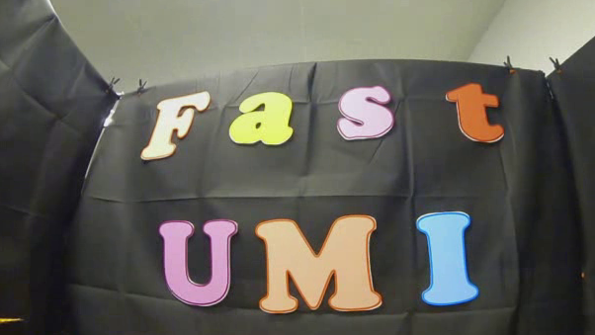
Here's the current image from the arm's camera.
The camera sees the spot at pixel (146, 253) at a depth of 1.39 m.
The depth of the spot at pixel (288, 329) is 1.07 m.
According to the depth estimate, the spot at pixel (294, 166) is 1.44 m from the camera.
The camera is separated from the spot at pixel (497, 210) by 1.15 m.
